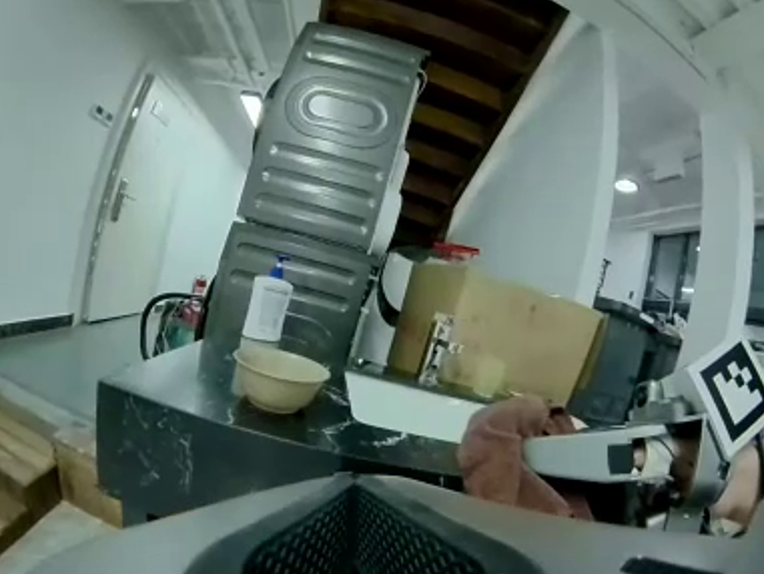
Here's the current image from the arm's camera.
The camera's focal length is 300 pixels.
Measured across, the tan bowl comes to 4.0 inches.
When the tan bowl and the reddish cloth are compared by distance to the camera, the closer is the reddish cloth.
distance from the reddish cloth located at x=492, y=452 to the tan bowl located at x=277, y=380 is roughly 8.5 inches
